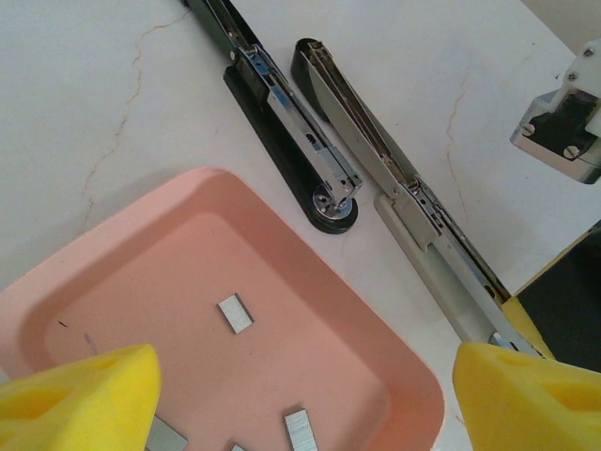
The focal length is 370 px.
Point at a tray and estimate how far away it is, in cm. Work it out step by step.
Location: (130, 235)
Edge pixels: (60, 250), (444, 410)
Size in pixels = sqrt((444 - 60)^2 + (410 - 250)^2) = 416 px
Real size: about 19.4 cm
Distance = focal length * real size / size in pixels = 370 * 19.4 / 416 = 17.3 cm
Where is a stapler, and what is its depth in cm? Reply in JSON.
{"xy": [282, 122], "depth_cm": 25.6}
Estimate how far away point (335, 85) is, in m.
0.274
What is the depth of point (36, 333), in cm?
17.6
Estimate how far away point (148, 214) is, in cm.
18.8
